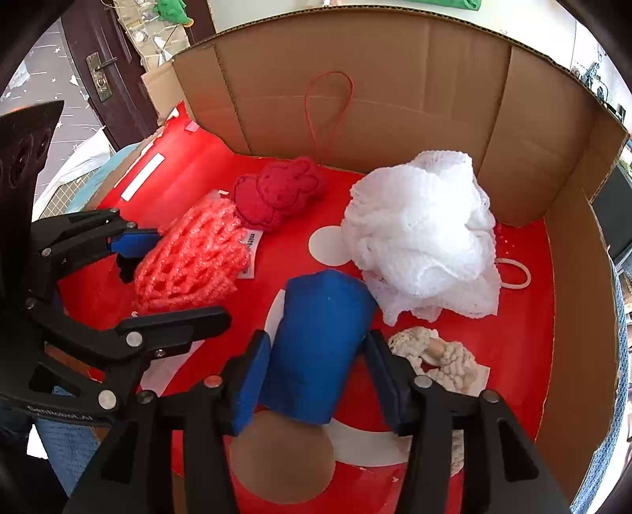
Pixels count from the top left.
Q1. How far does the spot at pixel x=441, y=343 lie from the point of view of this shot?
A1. The spot at pixel x=441, y=343 sits about 0.106 meters away.

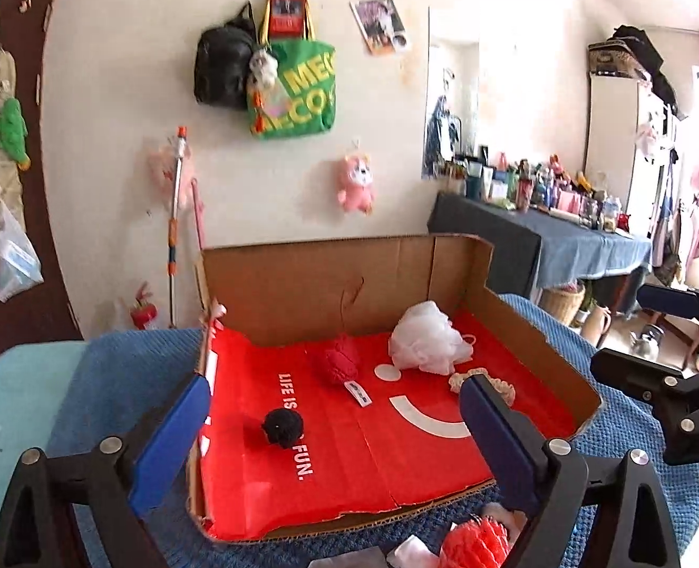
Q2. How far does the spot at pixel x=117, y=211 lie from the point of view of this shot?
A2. The spot at pixel x=117, y=211 sits about 1.088 meters away.

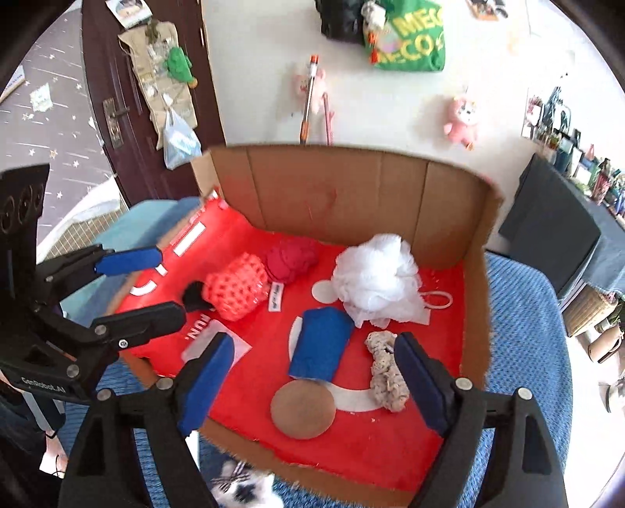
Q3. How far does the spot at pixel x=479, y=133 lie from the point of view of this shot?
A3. The spot at pixel x=479, y=133 sits about 0.790 meters away.

